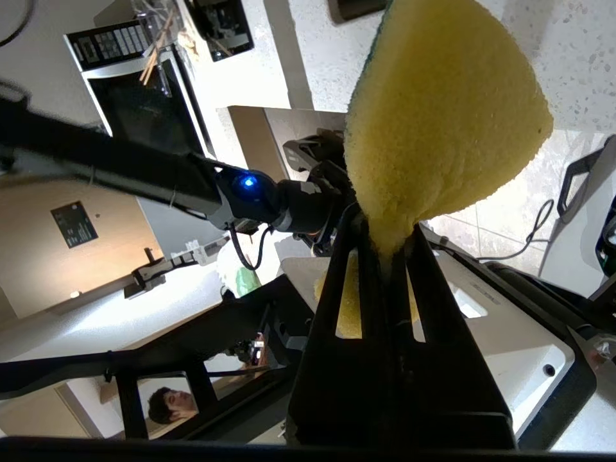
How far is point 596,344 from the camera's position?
1.434 feet

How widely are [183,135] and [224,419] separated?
4.240 ft

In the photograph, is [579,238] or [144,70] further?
[144,70]

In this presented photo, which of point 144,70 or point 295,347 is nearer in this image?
point 295,347

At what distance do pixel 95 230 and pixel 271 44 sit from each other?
3.018 metres

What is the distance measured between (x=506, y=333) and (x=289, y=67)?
1.535 feet

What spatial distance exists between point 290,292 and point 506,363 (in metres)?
0.198

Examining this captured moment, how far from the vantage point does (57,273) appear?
10.505 feet

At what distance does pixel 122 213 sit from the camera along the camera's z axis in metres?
3.266

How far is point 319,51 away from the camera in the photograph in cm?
52.2

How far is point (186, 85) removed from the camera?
1337 millimetres

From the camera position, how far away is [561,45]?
0.789 ft

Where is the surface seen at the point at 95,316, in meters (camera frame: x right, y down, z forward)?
(-1.594, 0.639, 3.245)

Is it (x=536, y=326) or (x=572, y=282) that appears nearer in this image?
(x=536, y=326)

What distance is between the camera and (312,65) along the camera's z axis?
551mm

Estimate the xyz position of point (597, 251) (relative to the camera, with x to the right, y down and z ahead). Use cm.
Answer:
(68.7, 4.8, 93.3)

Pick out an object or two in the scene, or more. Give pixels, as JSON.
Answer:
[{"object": "sponge", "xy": [440, 121]}]

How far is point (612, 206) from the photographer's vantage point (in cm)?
86.4
